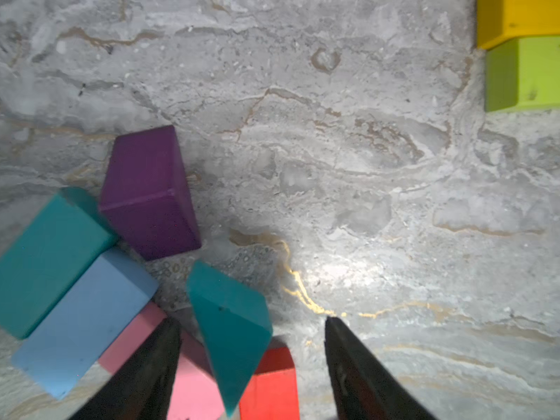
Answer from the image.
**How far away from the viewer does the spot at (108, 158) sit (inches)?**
4.1 in.

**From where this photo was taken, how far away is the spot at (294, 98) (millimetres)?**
The depth is 117 mm.

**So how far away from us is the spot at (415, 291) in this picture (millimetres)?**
Approximately 143 mm.

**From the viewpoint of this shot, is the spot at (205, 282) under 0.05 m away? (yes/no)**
no

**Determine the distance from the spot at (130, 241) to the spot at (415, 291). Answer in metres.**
Straight line: 0.151 m.

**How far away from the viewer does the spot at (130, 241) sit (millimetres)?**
The depth is 97 mm.

